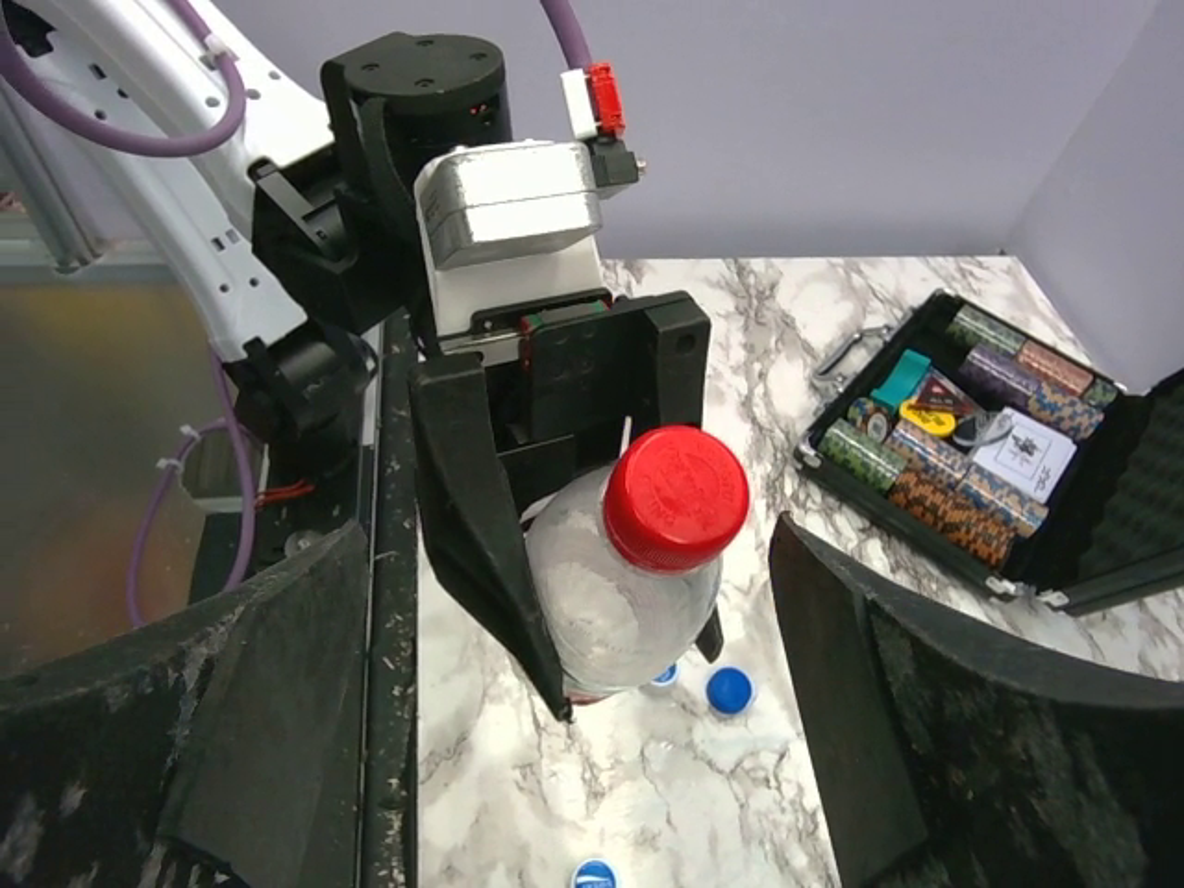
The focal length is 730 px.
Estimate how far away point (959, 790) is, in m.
0.073
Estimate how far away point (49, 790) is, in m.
0.063
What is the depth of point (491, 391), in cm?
25.3
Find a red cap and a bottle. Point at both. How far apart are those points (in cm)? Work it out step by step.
Red cap: at (676, 498), depth ≈ 15.9 cm
Bottle: at (626, 544), depth ≈ 16.5 cm
Offset across the image ≈ 1.5 cm
Depth offset = 16.5 − 15.9 = 0.6 cm
Straight-line distance = √(offset across the image² + depth offset²) = √(1.5² + 0.6²) = 1.6 cm
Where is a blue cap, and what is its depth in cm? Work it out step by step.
Position in the image: (729, 689)
Opposite edges: (713, 674), (747, 708)
Span in the image = √((747 − 713)² + (708 − 674)²) = 48 px
Physical span ≈ 3.2 cm
Depth = focal length × physical span / span in the image = 730 × 3.2 / 48 = 48.7 cm
